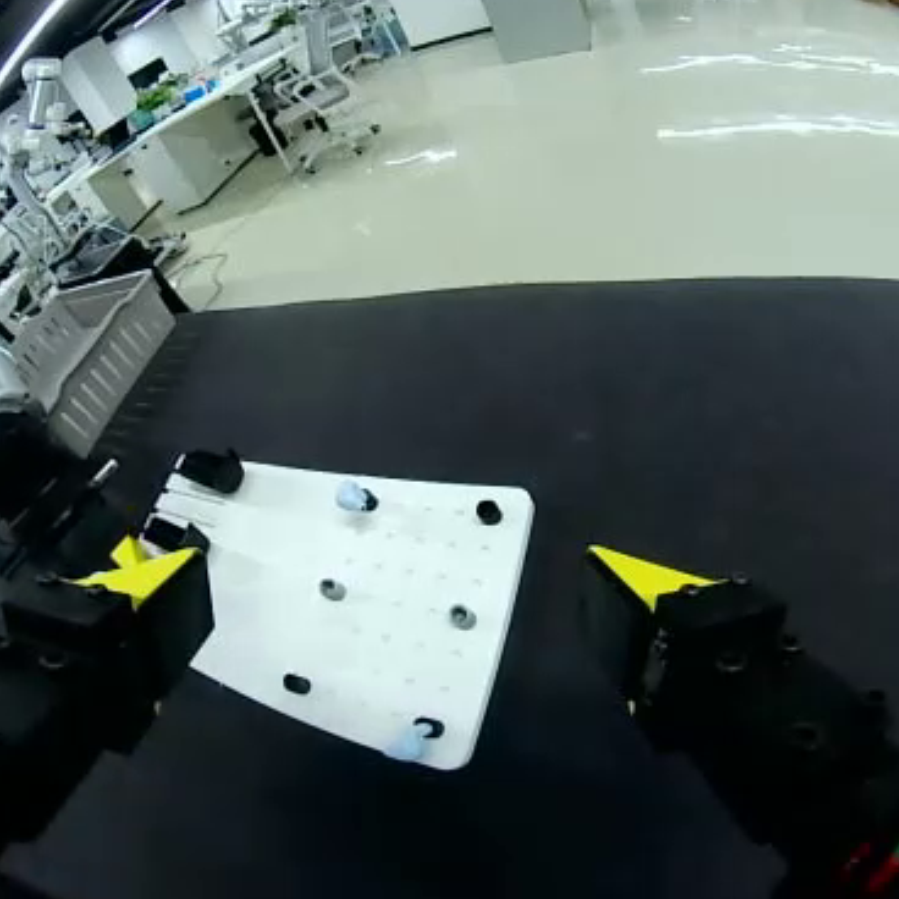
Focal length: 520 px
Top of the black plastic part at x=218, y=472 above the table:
30mm.
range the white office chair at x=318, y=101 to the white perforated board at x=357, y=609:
3214mm.
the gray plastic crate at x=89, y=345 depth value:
483mm.
